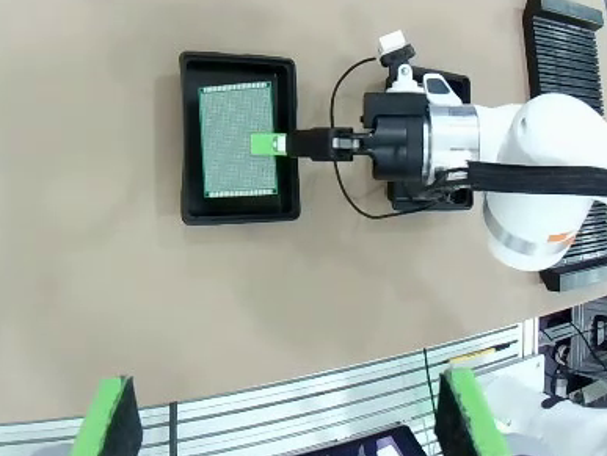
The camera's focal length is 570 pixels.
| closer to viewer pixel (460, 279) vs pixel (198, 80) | pixel (198, 80) |
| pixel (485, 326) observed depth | 82.7 cm |
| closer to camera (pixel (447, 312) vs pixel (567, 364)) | pixel (447, 312) |
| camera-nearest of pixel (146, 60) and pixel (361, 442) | pixel (146, 60) |
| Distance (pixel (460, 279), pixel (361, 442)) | 32.1 cm |
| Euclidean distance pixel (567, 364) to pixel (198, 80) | 202.7 cm |
